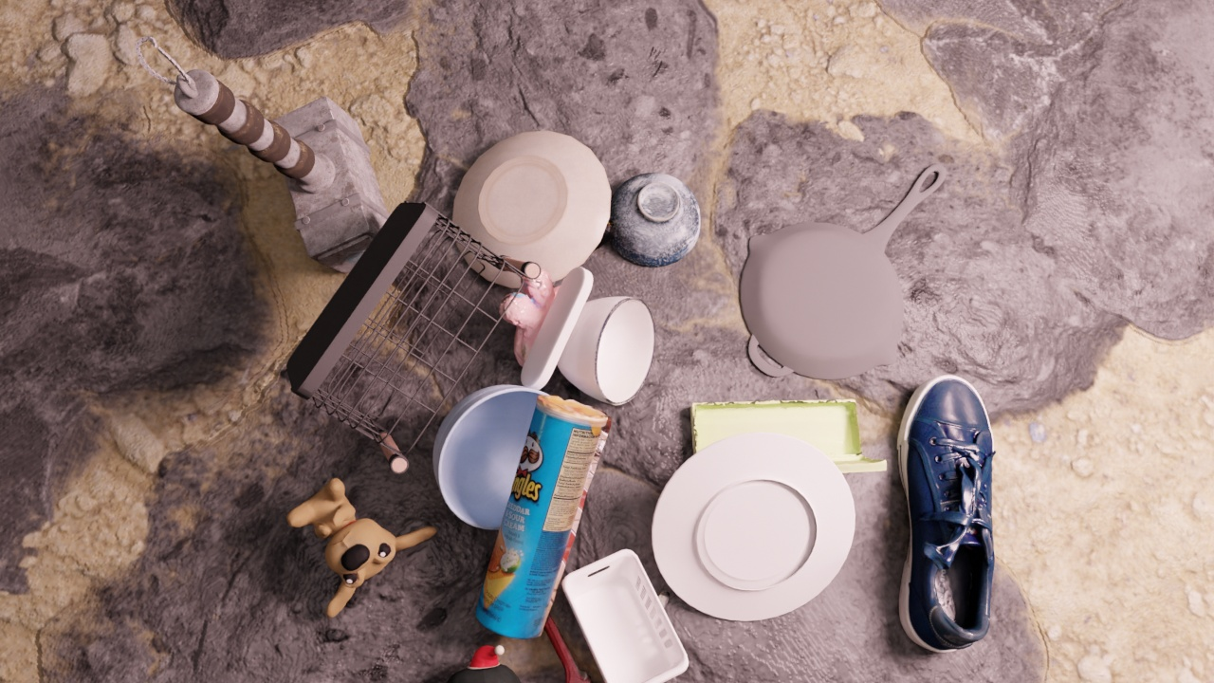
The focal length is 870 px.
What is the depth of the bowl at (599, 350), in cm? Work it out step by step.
Edge pixels: (634, 297), (589, 396)
Real size ≈ 11.6 cm
Apparent size = √((634 - 589)² + (396 - 297)²) = 109 px
Distance = focal length · real size / apparent size = 870 · 11.6 / 109 = 92.6 cm
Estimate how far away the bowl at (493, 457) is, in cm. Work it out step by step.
Edge pixels: (514, 384), (469, 525)
Real size ≈ 15.1 cm
Apparent size = √((514 - 469)² + (525 - 384)²) = 148 px
Distance = focal length · real size / apparent size = 870 · 15.1 / 148 = 88.8 cm
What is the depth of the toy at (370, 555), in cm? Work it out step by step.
Edge pixels: (325, 615), (434, 527)
Real size ≈ 13.8 cm
Apparent size = √((434 - 325)² + (615 - 527)²) = 140 px
Distance = focal length · real size / apparent size = 870 · 13.8 / 140 = 85.8 cm
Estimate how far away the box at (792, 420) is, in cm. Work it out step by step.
Edge pixels: (691, 439), (859, 436)
Real size ≈ 18.0 cm
Apparent size = √((859 - 691)² + (439 - 436)²) = 168 px
Distance = focal length · real size / apparent size = 870 · 18.0 / 168 = 93.2 cm
